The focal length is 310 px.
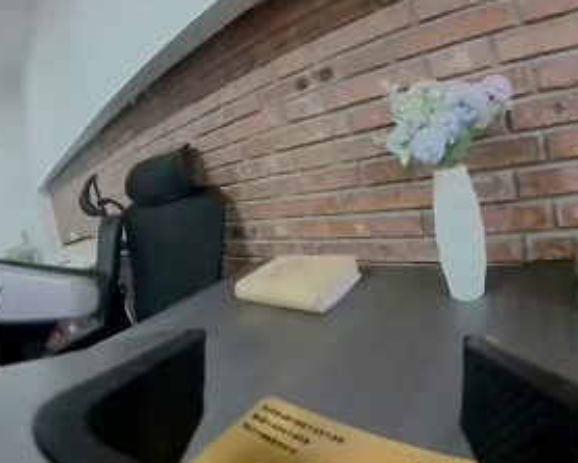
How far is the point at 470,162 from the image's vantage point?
500 mm

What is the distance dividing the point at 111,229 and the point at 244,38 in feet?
2.99

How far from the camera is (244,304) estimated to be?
688mm

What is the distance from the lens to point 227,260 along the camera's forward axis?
1.11 metres

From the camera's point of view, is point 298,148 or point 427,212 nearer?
point 427,212

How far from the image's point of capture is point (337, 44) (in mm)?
591

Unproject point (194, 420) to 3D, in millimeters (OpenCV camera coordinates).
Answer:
(-28, 55, 86)

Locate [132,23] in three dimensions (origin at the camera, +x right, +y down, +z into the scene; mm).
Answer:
(-549, -678, 876)

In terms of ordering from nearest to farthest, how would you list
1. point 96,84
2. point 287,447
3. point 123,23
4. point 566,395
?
point 566,395, point 287,447, point 123,23, point 96,84

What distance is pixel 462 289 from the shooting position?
0.45 m

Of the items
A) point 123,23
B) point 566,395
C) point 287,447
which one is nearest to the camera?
point 566,395

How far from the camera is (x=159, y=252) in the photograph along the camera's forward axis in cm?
110.0

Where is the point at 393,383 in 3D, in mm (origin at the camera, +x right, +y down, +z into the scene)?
(119, 181, 343)

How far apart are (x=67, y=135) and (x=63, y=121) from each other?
0.11 m

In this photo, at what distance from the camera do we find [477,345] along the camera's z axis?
2.81 inches

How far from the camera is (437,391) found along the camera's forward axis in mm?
307

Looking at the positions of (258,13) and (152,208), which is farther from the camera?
(152,208)

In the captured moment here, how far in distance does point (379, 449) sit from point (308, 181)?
600mm

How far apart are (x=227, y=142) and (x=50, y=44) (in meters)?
1.99

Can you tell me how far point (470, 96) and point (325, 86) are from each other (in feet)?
1.23

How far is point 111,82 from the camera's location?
1087 mm

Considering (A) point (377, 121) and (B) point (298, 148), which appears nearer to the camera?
(A) point (377, 121)

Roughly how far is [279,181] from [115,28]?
897 mm
